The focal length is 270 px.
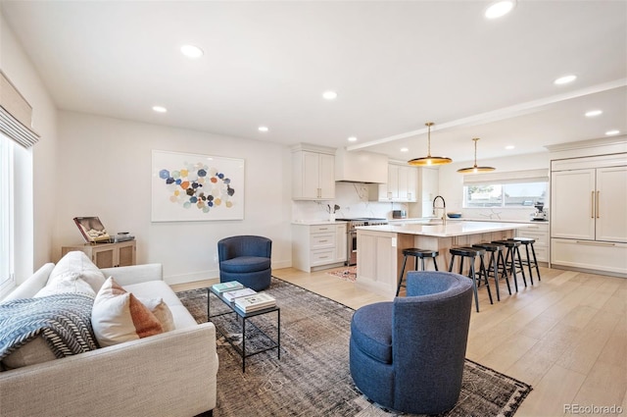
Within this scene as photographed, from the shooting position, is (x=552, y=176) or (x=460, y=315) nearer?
(x=460, y=315)

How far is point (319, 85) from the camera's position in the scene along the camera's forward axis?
276 cm

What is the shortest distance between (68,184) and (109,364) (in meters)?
3.39

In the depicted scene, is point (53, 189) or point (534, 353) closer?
point (534, 353)

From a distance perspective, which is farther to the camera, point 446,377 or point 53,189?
point 53,189

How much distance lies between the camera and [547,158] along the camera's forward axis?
5910 mm

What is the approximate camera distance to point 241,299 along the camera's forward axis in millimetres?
2246

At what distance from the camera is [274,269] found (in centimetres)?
529

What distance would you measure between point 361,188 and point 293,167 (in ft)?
6.87

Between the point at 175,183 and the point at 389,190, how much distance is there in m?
4.86

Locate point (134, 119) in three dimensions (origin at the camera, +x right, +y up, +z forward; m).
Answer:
(-2.53, 1.26, 3.88)

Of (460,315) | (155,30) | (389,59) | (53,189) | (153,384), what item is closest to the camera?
(153,384)

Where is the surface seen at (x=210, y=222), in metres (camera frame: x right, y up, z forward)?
(-1.73, -0.23, 4.61)

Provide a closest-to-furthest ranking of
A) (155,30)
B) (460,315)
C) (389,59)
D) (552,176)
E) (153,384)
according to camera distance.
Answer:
(153,384) → (460,315) → (155,30) → (389,59) → (552,176)

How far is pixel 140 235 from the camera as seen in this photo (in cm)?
402

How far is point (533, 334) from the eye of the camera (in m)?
2.67

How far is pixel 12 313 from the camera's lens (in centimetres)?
121

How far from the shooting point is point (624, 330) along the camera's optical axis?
2.73m

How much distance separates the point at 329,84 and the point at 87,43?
198 centimetres

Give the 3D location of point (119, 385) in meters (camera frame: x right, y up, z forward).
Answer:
(-0.87, -0.79, 1.23)

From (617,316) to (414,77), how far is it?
11.5 ft

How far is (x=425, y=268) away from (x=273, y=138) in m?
3.29

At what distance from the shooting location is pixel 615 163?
15.4ft
